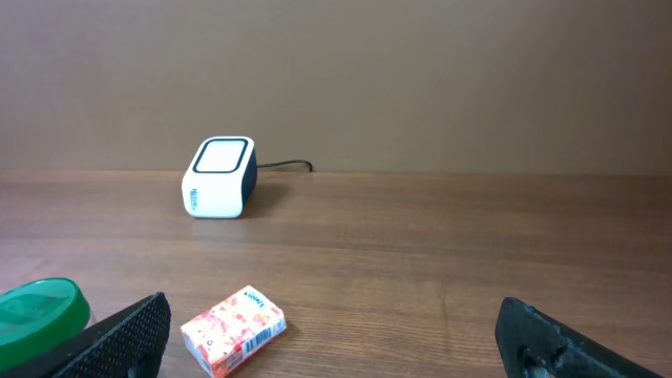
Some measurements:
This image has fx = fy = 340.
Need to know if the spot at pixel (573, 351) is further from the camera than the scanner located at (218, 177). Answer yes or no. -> no
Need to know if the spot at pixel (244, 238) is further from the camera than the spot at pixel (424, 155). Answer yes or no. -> no
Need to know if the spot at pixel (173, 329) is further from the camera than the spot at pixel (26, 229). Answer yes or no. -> no
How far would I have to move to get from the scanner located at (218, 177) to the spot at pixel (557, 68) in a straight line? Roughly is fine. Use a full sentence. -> Between the scanner located at (218, 177) and the spot at pixel (557, 68), the distance is 54 cm.
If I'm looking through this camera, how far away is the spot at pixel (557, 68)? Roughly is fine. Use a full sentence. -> From the look of it, the spot at pixel (557, 68) is 52 cm from the camera.
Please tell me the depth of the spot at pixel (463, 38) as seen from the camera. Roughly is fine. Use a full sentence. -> The distance from the camera to the spot at pixel (463, 38) is 52 cm.
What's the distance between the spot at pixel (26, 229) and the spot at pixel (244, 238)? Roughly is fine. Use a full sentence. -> The direct distance between the spot at pixel (26, 229) and the spot at pixel (244, 238) works out to 34 cm.
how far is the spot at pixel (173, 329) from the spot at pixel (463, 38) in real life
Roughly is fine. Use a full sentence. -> Taking depth into account, the spot at pixel (463, 38) and the spot at pixel (173, 329) are 54 cm apart.
